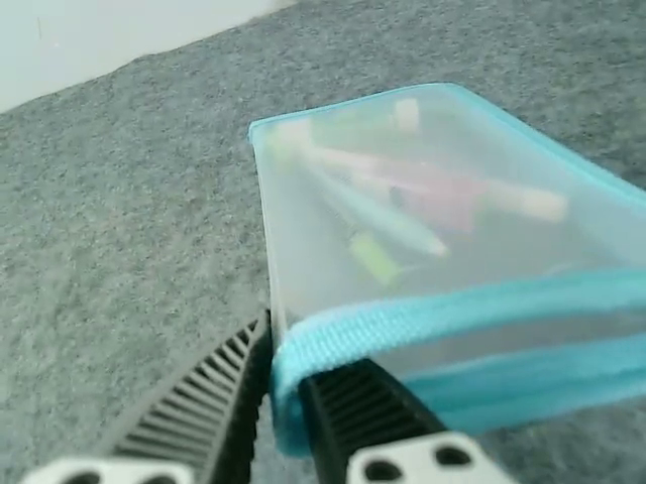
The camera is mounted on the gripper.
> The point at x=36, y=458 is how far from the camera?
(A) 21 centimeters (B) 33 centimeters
(A)
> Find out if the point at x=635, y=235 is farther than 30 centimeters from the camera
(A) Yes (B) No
(B)
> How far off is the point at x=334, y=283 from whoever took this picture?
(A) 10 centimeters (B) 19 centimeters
(B)
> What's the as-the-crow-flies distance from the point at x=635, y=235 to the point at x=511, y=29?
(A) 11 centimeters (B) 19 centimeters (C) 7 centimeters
(B)
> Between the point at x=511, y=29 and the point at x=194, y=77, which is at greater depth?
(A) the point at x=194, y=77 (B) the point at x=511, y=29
(A)
